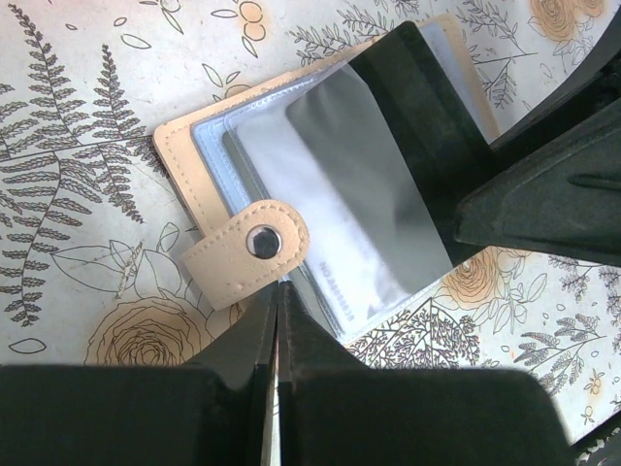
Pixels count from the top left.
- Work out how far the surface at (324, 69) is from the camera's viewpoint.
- 16.8 centimeters
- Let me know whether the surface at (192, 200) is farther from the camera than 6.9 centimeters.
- yes
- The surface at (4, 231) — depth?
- 11.9 centimeters
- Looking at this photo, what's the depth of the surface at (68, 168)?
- 12.8 centimeters
